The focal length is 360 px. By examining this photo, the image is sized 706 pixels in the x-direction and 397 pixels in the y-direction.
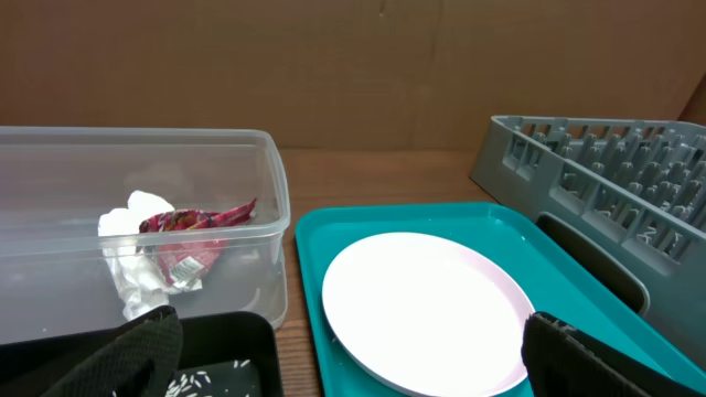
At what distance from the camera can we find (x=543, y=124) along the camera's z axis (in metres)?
0.59

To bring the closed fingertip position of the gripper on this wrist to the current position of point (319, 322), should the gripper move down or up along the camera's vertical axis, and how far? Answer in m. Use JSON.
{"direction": "down", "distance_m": 0.065}

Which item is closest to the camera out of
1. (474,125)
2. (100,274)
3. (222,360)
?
(100,274)

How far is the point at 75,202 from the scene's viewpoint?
361 millimetres

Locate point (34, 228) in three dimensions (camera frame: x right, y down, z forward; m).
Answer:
(-0.318, 0.029, 0.353)

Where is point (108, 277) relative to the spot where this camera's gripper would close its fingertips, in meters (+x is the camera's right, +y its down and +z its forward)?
(-0.150, 0.014, 0.123)

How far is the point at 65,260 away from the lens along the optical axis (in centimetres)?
20.5

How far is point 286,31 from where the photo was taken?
518 mm

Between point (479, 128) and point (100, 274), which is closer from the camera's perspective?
point (100, 274)

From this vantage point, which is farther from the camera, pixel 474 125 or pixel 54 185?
pixel 474 125

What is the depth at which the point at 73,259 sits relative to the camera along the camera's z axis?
20.6 cm

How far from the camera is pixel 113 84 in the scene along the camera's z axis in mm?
502

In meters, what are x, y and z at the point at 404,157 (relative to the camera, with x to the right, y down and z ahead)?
(0.089, -0.076, 0.642)

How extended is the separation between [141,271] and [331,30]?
0.42 m

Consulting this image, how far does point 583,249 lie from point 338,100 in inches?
16.01

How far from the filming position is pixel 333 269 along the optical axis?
327 mm

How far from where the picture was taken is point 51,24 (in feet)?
1.48

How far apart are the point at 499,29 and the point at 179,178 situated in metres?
0.55

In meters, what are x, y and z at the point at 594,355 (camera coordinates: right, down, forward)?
(0.047, 0.031, 0.070)

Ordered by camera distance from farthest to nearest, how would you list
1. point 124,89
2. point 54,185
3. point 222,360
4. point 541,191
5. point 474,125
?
point 474,125 → point 124,89 → point 541,191 → point 54,185 → point 222,360

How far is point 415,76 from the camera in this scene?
601 mm

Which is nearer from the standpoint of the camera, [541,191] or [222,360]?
[222,360]

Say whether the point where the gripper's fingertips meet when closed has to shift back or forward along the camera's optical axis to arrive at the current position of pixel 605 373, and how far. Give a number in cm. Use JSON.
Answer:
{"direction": "back", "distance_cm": 2.9}

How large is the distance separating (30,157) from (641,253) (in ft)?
1.96

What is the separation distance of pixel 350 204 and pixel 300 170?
11.4cm

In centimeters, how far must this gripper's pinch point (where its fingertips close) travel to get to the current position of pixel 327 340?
20.1

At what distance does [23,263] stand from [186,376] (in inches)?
4.72
